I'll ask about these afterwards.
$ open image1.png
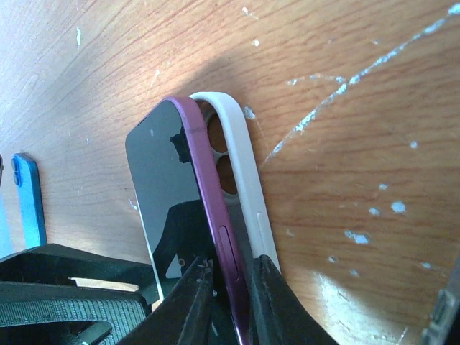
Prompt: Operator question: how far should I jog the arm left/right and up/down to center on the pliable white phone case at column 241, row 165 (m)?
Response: 0.002 meters right, 0.028 meters up.

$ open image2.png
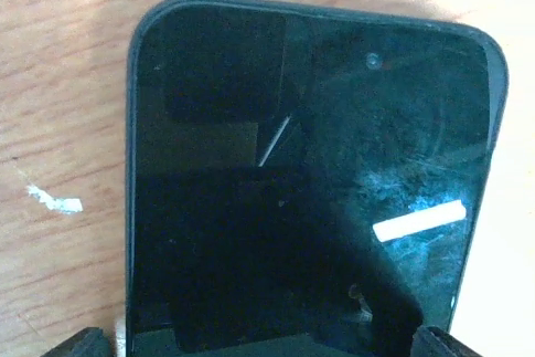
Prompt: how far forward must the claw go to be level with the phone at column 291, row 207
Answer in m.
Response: 0.005 meters.

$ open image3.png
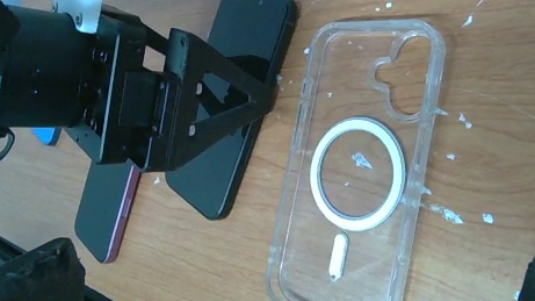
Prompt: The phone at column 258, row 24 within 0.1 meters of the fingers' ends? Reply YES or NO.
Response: NO.

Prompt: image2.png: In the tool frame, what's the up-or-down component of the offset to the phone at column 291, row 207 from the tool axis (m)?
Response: 0.033 meters up.

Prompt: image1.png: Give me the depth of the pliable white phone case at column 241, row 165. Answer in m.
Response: 0.100 meters.

